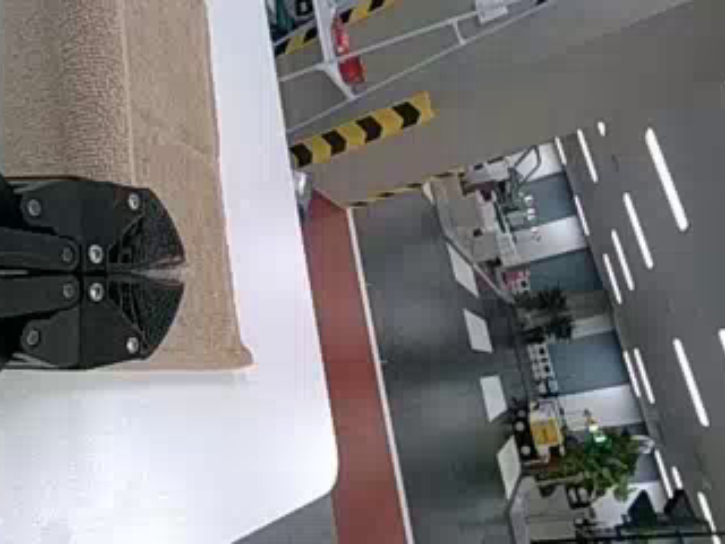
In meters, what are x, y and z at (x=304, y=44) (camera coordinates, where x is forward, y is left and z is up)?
(2.549, 0.304, 1.190)

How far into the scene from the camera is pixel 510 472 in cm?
662.2

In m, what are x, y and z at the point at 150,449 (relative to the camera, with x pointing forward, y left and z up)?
(0.313, 0.137, -0.115)

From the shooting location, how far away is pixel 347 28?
8.115 ft

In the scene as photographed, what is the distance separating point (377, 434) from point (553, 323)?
38.836 ft

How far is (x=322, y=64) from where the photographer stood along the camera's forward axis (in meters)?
2.030

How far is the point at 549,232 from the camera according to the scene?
44.126ft

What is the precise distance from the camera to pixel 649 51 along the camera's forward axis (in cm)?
213.1

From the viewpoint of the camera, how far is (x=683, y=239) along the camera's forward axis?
589.5 centimetres

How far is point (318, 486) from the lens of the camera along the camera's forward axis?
1.560 feet

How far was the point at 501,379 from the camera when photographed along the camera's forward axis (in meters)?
8.228

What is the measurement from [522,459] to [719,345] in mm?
3531

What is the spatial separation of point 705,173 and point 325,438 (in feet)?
17.791

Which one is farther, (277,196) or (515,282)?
(515,282)

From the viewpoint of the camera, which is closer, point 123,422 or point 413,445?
point 123,422

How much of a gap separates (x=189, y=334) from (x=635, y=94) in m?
2.720

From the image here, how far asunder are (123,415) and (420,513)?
3.178 metres

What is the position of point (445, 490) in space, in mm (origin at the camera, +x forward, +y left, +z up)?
(3737, -622, -1656)

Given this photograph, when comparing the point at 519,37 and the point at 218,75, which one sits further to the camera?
the point at 519,37

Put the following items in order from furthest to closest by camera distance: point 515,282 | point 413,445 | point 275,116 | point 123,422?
1. point 515,282
2. point 413,445
3. point 275,116
4. point 123,422

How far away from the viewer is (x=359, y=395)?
272.2cm

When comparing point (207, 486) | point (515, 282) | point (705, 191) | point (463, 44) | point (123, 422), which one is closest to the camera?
point (123, 422)

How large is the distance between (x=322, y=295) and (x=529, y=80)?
1.436 meters
